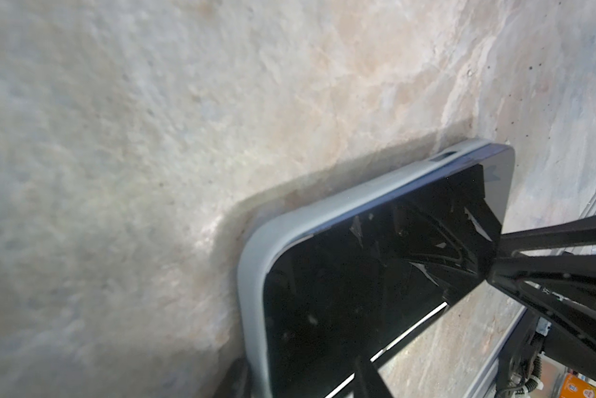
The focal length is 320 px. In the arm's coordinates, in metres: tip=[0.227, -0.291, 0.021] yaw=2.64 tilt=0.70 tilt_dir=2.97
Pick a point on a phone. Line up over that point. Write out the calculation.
Phone: pixel (336, 299)
Where the gripper would land: (298, 375)
Gap right in the picture ≈ 0.014 m
Gap up in the picture ≈ 0.019 m
Picture right, in the arm's axes = (cos(yaw), sin(yaw)) = (cos(2.64), sin(2.64)) = (-0.877, 0.481)
Picture up, in the arm's axes = (-sin(yaw), cos(yaw)) = (-0.481, -0.877)
Move = gap right × picture right + gap up × picture up = 0.014 × (-0.877, 0.481) + 0.019 × (-0.481, -0.877) = (-0.021, -0.010) m
Goal = tip + move = (0.227, -0.291) + (-0.021, -0.010) = (0.206, -0.301) m
Length of the move = √((-0.021)² + (-0.010)²) = 0.023 m
Lined up before the move (within 0.02 m)? 0.023 ≥ 0.02, so no
